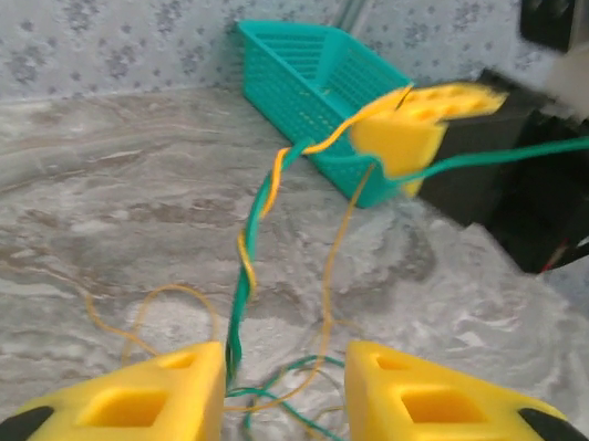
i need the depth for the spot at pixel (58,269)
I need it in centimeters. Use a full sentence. The spot at pixel (58,269) is at a depth of 35.4 cm.
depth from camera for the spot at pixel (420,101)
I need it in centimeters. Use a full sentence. From the lens, the spot at pixel (420,101) is about 20.0 cm away.
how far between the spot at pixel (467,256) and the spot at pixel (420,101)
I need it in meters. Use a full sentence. The distance from the spot at pixel (467,256) to the spot at pixel (420,101) is 0.466 m.
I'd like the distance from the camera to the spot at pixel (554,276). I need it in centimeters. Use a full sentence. The estimated depth of the spot at pixel (554,276) from the camera is 70.5 cm.
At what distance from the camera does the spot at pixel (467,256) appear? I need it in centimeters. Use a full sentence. Seen from the camera, the spot at pixel (467,256) lies at a depth of 61.5 cm.
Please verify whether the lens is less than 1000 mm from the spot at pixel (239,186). yes
